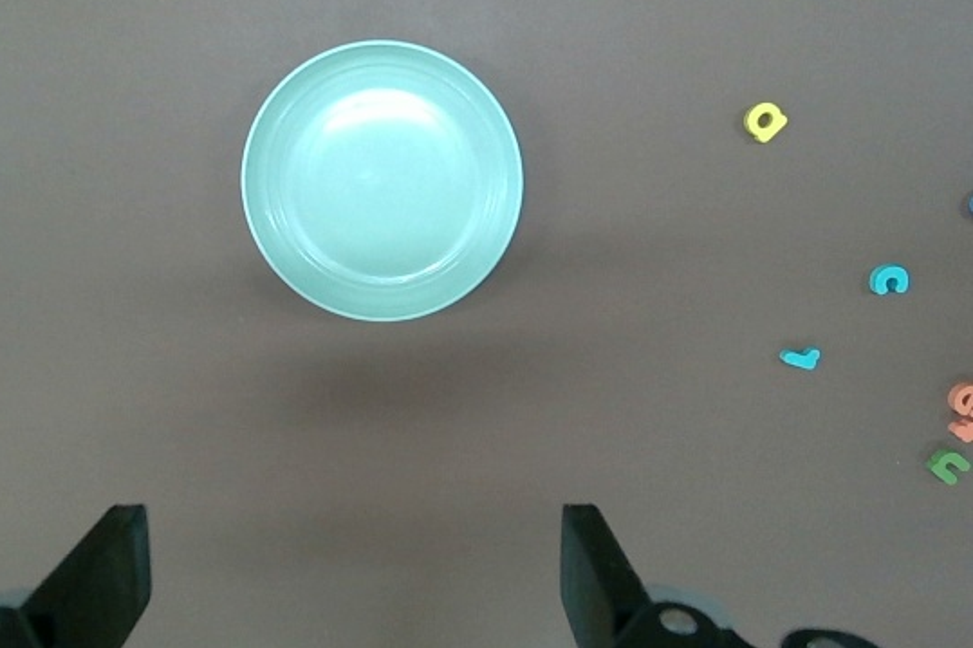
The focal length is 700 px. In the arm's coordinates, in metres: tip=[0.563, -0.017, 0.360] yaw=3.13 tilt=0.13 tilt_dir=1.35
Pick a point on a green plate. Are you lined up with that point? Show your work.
Green plate: at (385, 174)
Where the gripper would land: (399, 235)
Error right in the picture ≈ -0.010 m
Error up in the picture ≈ 0.046 m
Picture right, in the arm's axes = (cos(yaw), sin(yaw)) = (cos(3.13), sin(3.13)) = (-1.000, 0.012)
Picture up, in the arm's axes = (-sin(yaw), cos(yaw)) = (-0.012, -1.000)
Move = error right * picture right + error up * picture up = -0.010 * (-1.000, 0.012) + 0.046 * (-0.012, -1.000) = (0.009, -0.046) m
Goal = tip + move = (0.563, -0.017) + (0.009, -0.046) = (0.572, -0.063) m
Distance to move = sqrt(0.009^2 + (-0.046)^2) = 0.047 m
Lined up (within 0.02 m)? 0.047 >= 0.02, so no
